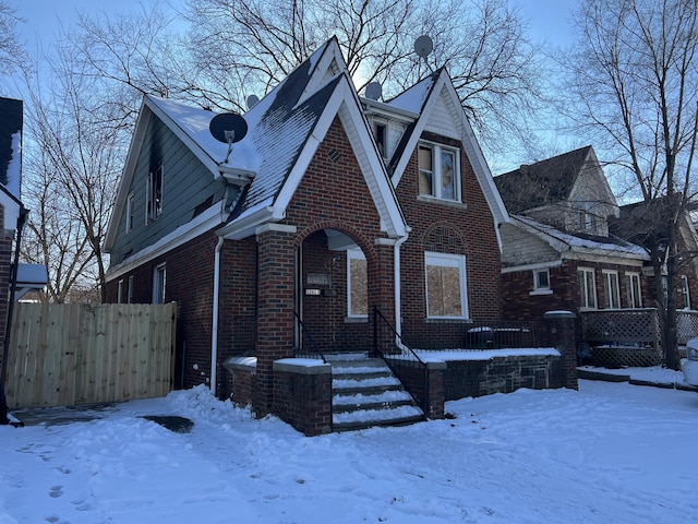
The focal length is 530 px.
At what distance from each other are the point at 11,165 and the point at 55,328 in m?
3.14

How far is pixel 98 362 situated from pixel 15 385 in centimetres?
146

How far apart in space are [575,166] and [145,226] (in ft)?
50.3

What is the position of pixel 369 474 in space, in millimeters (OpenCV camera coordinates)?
(214, 2253, 5598)

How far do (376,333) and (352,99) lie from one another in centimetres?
421

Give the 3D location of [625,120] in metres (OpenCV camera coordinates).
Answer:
(9.10, -4.65, 17.34)

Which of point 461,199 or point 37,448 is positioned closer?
point 37,448

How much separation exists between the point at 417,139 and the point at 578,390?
7283mm

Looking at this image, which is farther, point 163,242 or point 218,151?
point 163,242

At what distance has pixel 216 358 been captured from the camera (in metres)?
9.80

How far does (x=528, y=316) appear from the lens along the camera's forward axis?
19.9 m

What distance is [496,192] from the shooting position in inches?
584

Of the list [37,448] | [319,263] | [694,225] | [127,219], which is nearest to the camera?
[37,448]

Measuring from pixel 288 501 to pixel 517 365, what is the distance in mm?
7801

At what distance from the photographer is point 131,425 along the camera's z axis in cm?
752

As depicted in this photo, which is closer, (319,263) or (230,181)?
(230,181)

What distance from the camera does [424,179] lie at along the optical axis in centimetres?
1409

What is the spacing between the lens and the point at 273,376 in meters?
8.16

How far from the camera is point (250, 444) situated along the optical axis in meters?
6.68

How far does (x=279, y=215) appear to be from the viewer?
26.9ft

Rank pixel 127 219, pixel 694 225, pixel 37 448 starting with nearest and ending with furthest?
pixel 37 448, pixel 127 219, pixel 694 225

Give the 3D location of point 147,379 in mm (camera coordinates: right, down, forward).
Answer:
(-4310, 2511, 11289)

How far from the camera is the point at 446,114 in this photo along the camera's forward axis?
14586 millimetres
